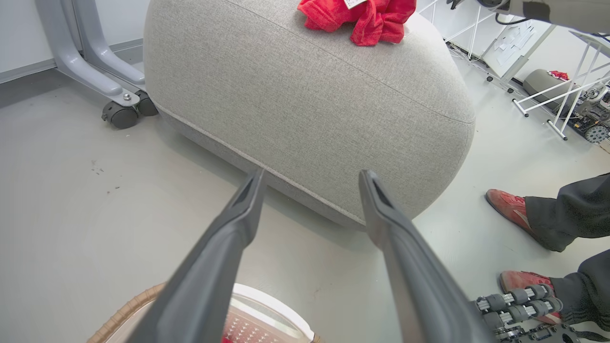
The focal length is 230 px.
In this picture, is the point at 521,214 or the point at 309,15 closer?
the point at 309,15

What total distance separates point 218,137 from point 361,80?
0.256 m

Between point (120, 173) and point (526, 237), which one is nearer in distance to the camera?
point (120, 173)

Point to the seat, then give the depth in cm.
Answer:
[305,95], 31.1 cm

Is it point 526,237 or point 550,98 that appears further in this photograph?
point 550,98

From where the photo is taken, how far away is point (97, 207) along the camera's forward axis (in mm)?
374

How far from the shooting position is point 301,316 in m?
0.377

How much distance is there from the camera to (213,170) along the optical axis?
50.4 centimetres

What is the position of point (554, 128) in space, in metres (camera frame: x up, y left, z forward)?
(0.326, -2.205, 1.954)

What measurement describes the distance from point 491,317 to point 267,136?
40.7cm

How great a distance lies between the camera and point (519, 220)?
0.730 meters

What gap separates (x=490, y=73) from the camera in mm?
2348

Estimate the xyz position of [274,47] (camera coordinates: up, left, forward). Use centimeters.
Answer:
(15.4, 3.9, 30.4)

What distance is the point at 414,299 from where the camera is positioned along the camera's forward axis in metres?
0.060

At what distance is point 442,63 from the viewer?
13.97 inches

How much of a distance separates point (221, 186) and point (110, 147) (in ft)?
0.760

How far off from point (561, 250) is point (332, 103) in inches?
37.42

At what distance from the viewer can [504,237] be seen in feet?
2.285
